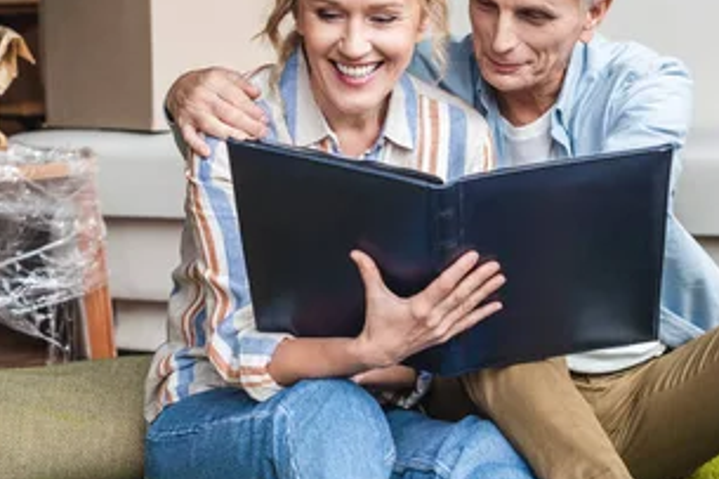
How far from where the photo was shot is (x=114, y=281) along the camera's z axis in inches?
103

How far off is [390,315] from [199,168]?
0.96 ft

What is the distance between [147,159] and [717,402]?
45.6 inches

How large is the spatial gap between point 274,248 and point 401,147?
24cm

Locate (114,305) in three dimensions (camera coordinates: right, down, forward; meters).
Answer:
(-0.39, 0.11, 2.67)

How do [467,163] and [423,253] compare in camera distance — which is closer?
[423,253]

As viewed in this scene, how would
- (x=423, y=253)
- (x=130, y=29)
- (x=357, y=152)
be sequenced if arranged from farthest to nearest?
1. (x=130, y=29)
2. (x=357, y=152)
3. (x=423, y=253)

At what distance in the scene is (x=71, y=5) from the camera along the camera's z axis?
8.93ft

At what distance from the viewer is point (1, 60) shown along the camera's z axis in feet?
7.83

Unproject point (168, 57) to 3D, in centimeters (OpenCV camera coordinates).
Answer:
(-30, -29, 263)

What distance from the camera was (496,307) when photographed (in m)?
1.40

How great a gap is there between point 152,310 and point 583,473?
1357 mm

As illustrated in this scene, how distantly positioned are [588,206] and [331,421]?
28 centimetres

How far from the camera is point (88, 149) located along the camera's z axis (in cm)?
243

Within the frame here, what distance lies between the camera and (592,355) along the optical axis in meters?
1.71

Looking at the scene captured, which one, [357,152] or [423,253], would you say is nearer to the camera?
[423,253]

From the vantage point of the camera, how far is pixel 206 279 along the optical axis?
1.57 metres

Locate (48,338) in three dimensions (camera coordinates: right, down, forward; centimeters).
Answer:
(-45, 14, 241)

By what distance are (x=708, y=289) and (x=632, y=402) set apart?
173mm

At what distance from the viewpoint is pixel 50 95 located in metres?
2.80

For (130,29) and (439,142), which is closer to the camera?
(439,142)

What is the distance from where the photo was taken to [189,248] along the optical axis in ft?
5.45

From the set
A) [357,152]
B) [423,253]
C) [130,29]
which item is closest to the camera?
[423,253]
